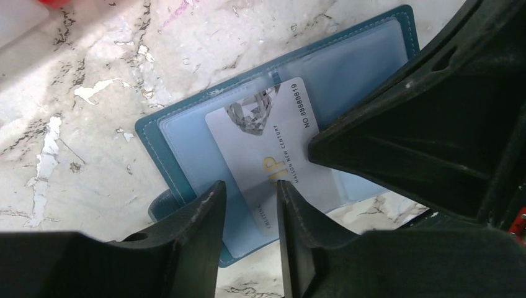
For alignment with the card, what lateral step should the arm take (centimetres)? 0.7 right
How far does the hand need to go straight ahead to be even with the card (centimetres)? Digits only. 2.2
